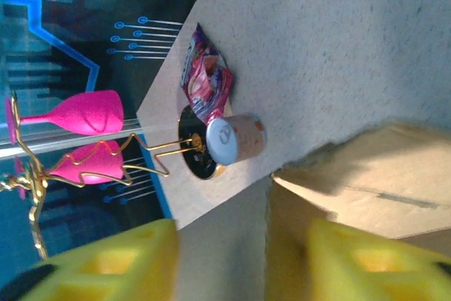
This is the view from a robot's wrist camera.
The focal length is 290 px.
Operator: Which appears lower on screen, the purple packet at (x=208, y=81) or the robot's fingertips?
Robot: the robot's fingertips
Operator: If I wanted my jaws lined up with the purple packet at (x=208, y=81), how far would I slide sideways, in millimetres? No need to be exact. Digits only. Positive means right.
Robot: -55
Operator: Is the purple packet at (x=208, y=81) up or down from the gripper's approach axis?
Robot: down
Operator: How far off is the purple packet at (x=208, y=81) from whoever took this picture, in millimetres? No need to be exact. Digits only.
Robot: 503
